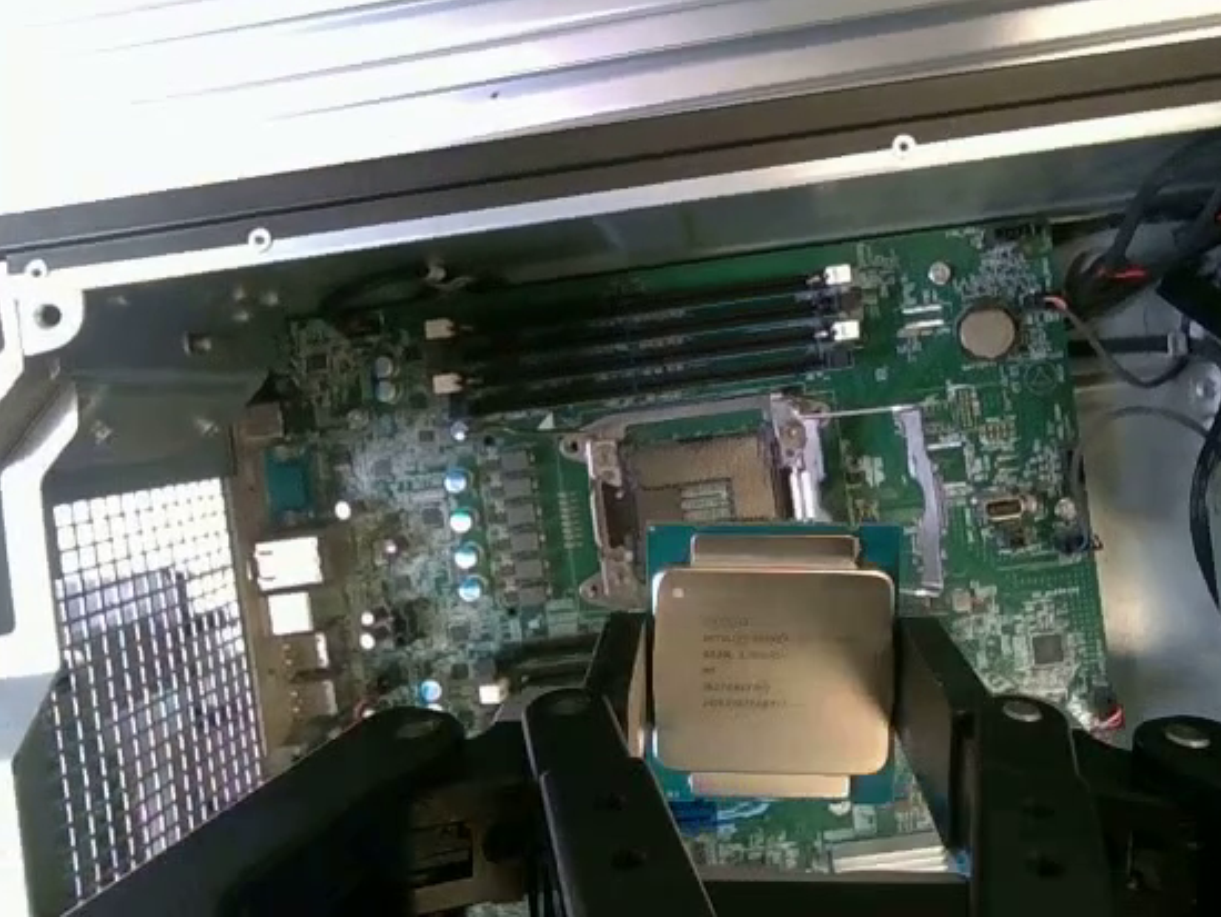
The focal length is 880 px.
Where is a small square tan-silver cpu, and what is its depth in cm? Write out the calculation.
Pixel: (771, 678)
Endpoints: (773, 571), (773, 771)
Size in the image = 771 - 571 = 200 px
Actual size ≈ 3.2 cm
Depth = focal length × actual size / size in the image = 880 × 3.2 / 200 = 14.1 cm
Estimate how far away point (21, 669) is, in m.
0.200
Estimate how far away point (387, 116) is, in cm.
36.3
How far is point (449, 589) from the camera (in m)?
0.337
